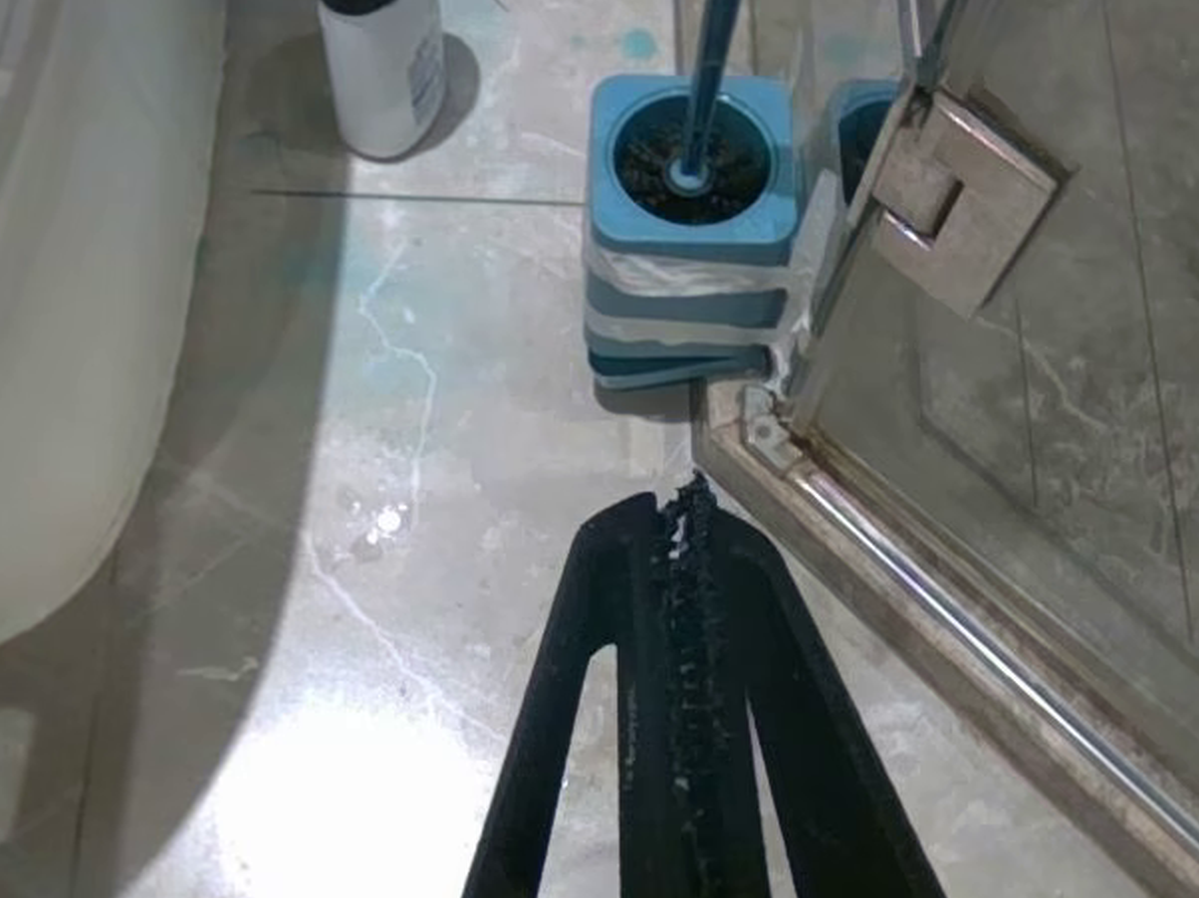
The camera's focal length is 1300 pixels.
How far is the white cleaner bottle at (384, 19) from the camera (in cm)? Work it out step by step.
Real span ≈ 6.9 cm
Endpoints: (322, 25), (439, 14)
Apparent span = sqrt((439 - 322)^2 + (25 - 14)^2) = 118 px
Distance from the camera = focal length * real span / apparent span = 1300 * 6.9 / 118 = 76.0 cm
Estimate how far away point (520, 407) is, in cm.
75.6
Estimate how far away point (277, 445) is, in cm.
74.5
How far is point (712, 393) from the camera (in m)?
0.728
